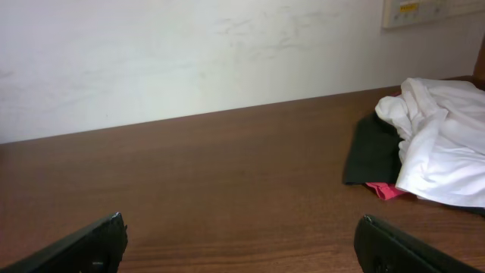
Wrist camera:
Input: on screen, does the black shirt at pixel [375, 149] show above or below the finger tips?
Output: Above.
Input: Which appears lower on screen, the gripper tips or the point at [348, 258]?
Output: The point at [348, 258].
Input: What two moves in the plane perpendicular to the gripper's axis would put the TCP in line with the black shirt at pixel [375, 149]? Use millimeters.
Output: Right: 214 millimeters / down: 111 millimeters.
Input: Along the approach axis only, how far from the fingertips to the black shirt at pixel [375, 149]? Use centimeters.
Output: 27.7 centimeters.
